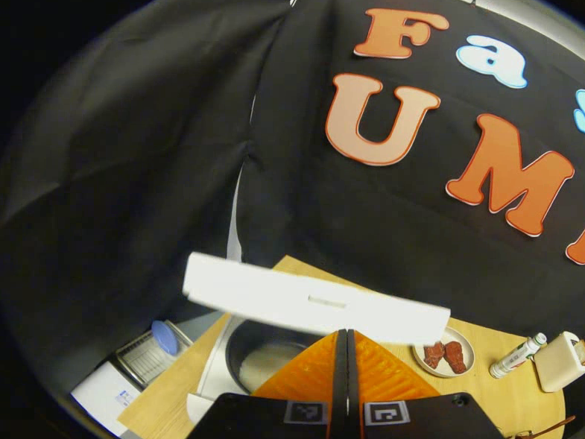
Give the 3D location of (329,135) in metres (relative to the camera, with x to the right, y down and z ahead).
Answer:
(0.111, -0.318, 0.740)

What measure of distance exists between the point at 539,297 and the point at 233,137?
4.342 ft

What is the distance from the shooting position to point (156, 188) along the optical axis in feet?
2.028

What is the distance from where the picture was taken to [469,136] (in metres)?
0.492

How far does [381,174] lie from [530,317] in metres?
0.876

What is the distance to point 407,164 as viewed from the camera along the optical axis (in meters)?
0.623

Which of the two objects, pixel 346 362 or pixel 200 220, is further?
pixel 200 220

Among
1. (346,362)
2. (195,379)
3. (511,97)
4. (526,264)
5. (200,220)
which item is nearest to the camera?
(346,362)

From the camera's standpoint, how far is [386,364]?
90 millimetres

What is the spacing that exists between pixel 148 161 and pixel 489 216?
98.1 cm

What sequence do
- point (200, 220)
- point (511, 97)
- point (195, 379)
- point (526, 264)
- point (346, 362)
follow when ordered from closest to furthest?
point (346, 362) → point (195, 379) → point (511, 97) → point (526, 264) → point (200, 220)

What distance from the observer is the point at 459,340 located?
0.466 meters

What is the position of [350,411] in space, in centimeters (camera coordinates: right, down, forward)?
(1.6, 7.8, 5.8)

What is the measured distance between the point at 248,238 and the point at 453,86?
1042 millimetres

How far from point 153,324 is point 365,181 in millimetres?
1033

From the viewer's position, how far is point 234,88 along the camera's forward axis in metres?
0.699

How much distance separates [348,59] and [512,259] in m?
0.923

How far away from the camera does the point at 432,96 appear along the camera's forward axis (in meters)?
0.510

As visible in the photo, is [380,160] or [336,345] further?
[380,160]

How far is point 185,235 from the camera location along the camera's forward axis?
0.809 metres

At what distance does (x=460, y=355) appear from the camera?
0.408 m

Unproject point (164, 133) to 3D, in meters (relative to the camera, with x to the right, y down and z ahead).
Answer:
(-0.367, -0.269, 0.555)

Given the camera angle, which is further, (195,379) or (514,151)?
(514,151)
